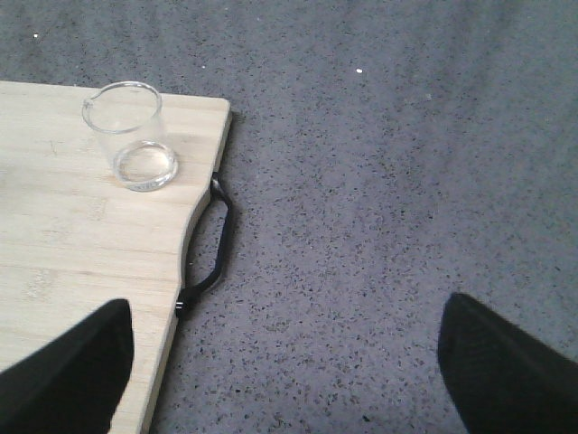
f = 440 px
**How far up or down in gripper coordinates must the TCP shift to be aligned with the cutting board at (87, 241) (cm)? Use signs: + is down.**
5

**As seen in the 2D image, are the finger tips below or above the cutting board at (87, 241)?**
Below

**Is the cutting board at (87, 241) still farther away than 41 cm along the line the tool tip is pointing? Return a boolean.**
False

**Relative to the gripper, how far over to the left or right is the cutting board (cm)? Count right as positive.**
-13

